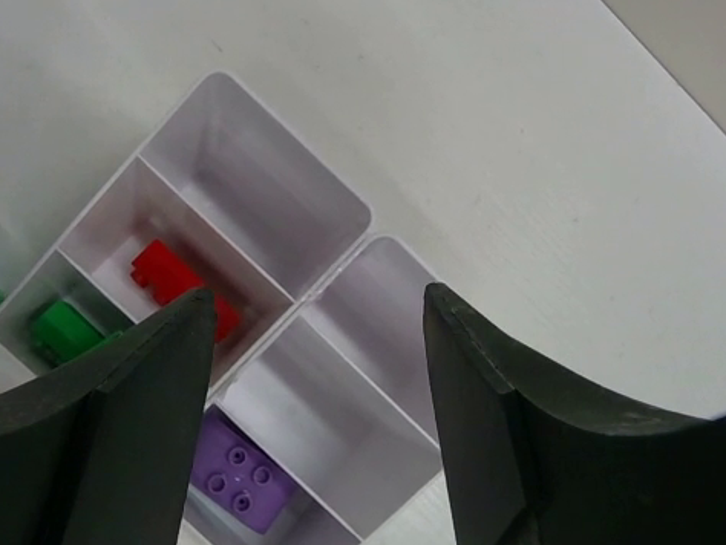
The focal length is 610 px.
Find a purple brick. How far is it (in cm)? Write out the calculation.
Pixel: (238, 476)
Edge pixels: (211, 500), (257, 449)
Apparent size = √((257 - 211)² + (500 - 449)²) = 69 px
Actual size ≈ 3.3 cm
Depth = focal length × actual size / apparent size = 610 × 3.3 / 69 = 29.2 cm
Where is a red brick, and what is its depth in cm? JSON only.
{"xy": [169, 277], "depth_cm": 32.7}
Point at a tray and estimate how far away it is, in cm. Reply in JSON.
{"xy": [307, 178], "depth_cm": 27.4}
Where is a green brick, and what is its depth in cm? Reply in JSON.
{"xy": [62, 326], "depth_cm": 30.5}
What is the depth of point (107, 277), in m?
0.345
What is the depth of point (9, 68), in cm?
36.0
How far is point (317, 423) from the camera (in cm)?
35.9
